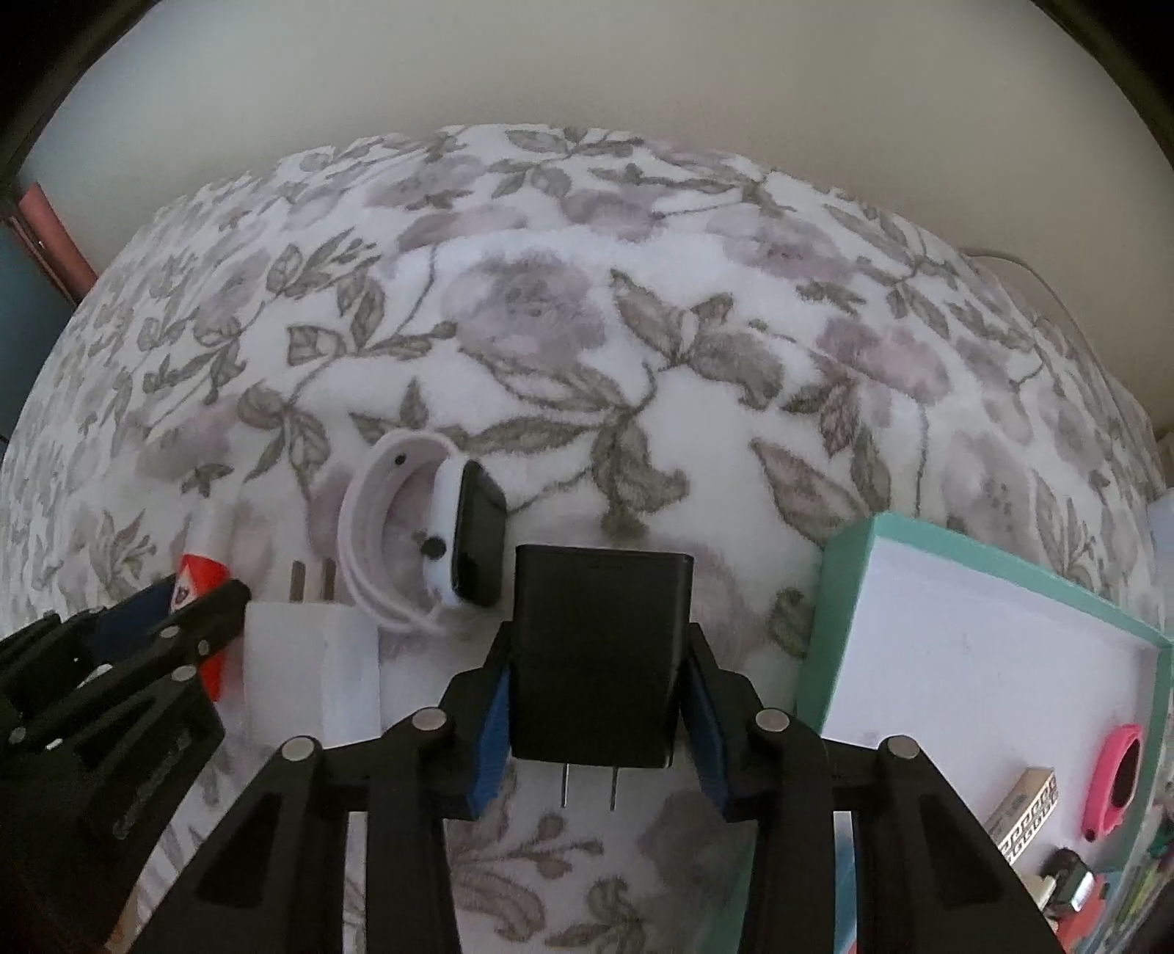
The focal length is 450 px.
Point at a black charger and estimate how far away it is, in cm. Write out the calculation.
Pixel: (596, 630)
Edge pixels: (511, 649), (680, 663)
Apparent size = sqrt((680 - 511)^2 + (663 - 649)^2) = 170 px
True size: about 3.8 cm
Depth = focal length * true size / apparent size = 450 * 3.8 / 170 = 10.1 cm
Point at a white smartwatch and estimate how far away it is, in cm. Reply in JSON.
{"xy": [462, 548], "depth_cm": 10.6}
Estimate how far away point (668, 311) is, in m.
0.155
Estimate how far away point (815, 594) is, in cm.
12.9
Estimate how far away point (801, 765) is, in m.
0.060
